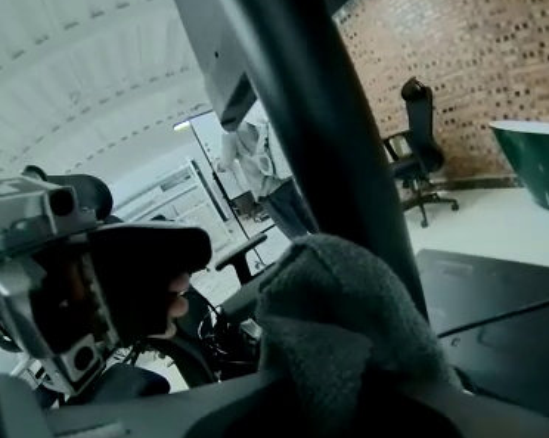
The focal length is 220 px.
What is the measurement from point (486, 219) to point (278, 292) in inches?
82.61

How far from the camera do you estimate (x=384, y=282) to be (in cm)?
8.1

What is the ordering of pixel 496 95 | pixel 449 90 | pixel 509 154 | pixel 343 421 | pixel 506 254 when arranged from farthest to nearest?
pixel 449 90 > pixel 496 95 > pixel 509 154 > pixel 506 254 > pixel 343 421

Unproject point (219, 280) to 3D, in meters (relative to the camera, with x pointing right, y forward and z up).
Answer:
(-0.742, 2.897, -0.789)

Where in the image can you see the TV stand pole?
(278, 96)

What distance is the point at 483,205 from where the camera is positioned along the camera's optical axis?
1482mm

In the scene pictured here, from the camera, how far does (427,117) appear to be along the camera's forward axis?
146.9 centimetres

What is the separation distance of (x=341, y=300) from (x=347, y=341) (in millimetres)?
17

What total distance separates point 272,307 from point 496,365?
25.7cm

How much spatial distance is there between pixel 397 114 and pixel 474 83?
99.3 centimetres

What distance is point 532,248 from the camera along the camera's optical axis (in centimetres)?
80.0

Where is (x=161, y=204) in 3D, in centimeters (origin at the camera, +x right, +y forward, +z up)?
(-233.9, 464.8, 33.9)

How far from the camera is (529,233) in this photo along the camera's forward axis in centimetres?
89.9

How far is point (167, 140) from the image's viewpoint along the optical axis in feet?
14.942

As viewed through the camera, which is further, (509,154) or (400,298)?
(509,154)

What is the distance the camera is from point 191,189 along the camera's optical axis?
186.80 inches

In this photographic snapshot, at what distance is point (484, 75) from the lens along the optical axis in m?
1.294

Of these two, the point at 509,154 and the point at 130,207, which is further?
the point at 130,207
